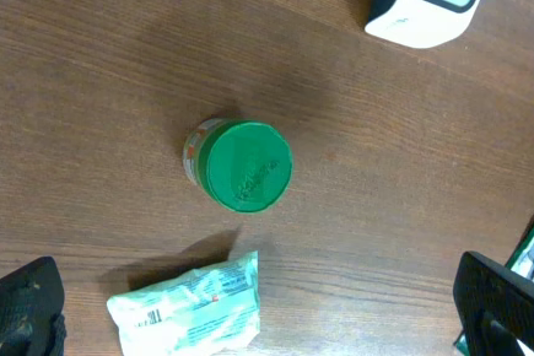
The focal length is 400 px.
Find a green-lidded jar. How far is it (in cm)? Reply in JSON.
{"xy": [237, 149], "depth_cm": 27.7}
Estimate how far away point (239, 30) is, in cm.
35.7
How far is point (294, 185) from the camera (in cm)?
39.0
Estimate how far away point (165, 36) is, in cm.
33.2
